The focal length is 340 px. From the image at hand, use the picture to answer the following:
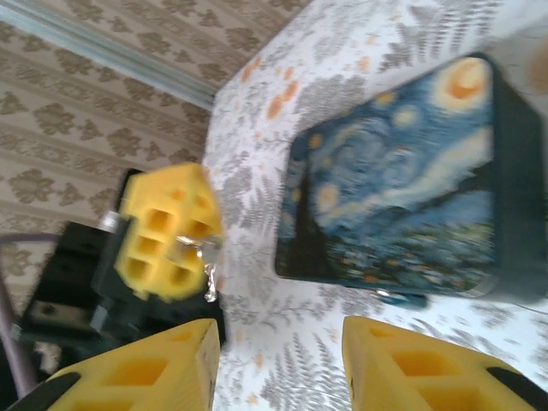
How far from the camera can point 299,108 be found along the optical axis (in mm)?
457

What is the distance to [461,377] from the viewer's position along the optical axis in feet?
0.199

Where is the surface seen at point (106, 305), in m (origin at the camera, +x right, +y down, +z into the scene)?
(-0.077, 0.045, 0.150)

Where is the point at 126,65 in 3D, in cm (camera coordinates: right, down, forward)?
(-33.6, -31.2, 74.1)

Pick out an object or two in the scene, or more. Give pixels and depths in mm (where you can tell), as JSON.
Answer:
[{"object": "key", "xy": [208, 258], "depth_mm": 162}, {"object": "padlock", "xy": [400, 297]}]

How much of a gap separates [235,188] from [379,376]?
50.9 centimetres

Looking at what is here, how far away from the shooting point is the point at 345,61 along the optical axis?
0.395 meters

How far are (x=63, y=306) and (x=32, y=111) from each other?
0.651 meters

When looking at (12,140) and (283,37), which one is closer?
(283,37)

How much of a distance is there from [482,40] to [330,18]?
0.801 feet

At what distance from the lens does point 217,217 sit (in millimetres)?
161

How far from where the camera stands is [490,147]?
6.18 inches

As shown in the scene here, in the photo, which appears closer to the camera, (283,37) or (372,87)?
(372,87)

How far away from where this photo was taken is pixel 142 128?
761mm

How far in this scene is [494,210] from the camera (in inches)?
5.86

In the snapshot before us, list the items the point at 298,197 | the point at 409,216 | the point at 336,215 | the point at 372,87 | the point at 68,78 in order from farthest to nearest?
1. the point at 68,78
2. the point at 372,87
3. the point at 298,197
4. the point at 336,215
5. the point at 409,216

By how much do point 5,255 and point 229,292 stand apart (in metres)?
0.431

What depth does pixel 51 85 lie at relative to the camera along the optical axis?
669 mm
